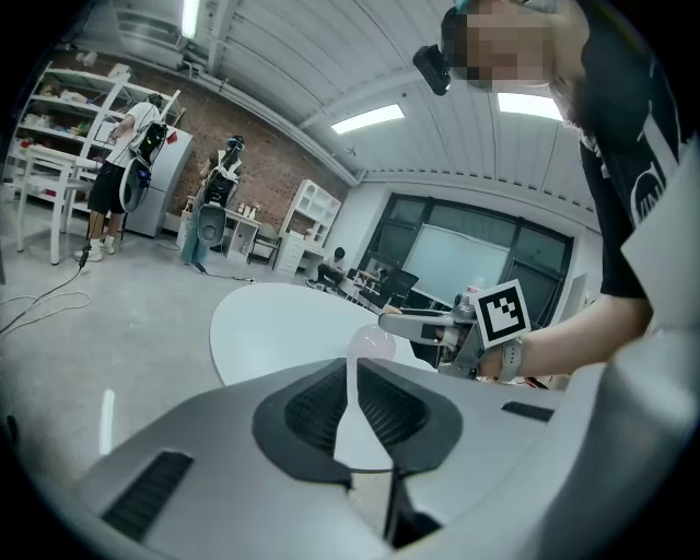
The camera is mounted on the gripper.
What distance is point <223, 251> from the camera at?

roughly 8.3 feet

Measure the straight-line distance from point <338, 206> to point <444, 152>.

roughly 8.2 feet

Depth reading at point <327, 289>?

roughly 9.8 feet

I'd like the distance from the camera to point <444, 152>.

roughly 6.4 feet

Give me the range from the camera to point <351, 266>.

roughly 11.7 feet

Is point <338, 206> more remote from the camera than point <246, 205>? Reply YES or NO.

YES

